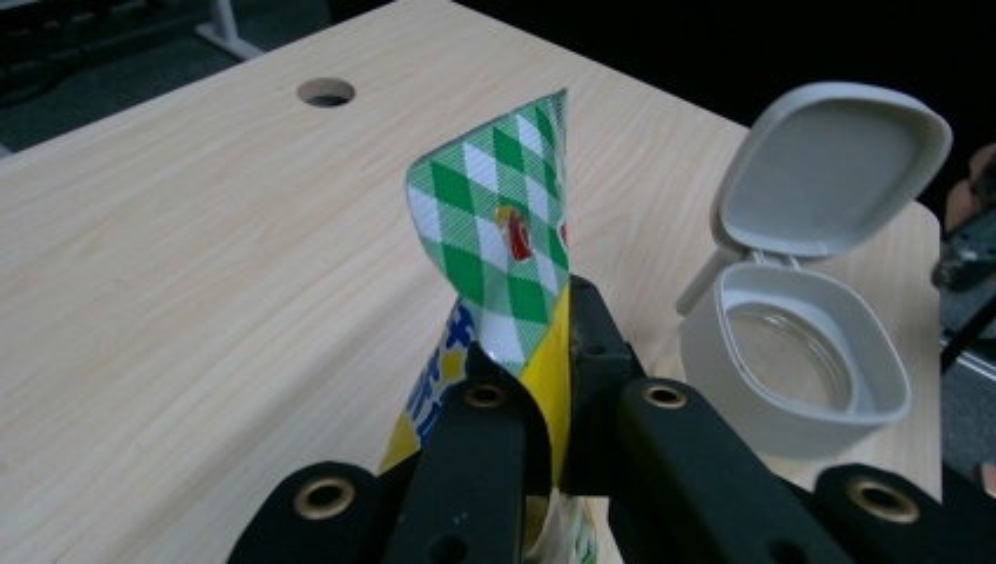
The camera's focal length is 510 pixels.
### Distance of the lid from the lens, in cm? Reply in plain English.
The distance from the camera to the lid is 20.4 centimetres.

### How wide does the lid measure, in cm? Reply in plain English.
The width across the lid works out to 7.7 centimetres.

